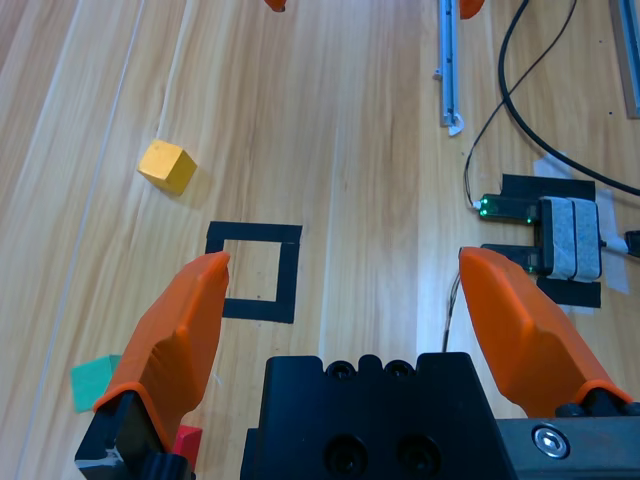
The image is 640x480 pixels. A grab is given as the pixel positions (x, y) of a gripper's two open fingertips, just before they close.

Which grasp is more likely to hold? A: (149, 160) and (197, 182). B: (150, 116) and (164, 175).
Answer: A

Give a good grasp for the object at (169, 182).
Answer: [[157, 206], [191, 142]]

